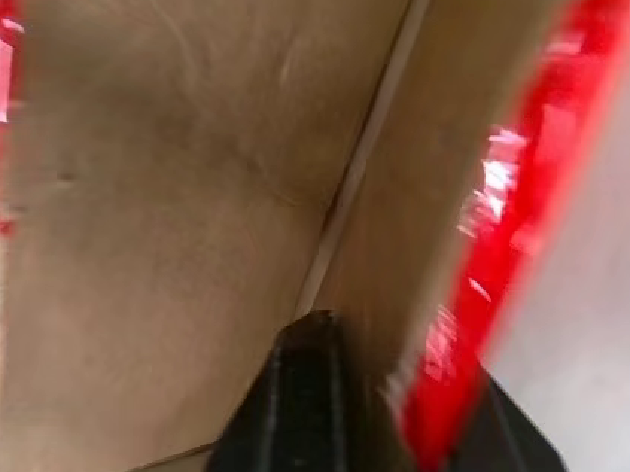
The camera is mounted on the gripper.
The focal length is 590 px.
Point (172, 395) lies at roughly 100 mm from the camera.
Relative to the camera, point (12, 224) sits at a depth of 67 mm.
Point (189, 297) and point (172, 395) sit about 19 mm from each other.
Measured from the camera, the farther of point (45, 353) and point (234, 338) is point (234, 338).
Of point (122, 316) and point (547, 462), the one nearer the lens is point (547, 462).
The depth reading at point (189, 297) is 94 mm.
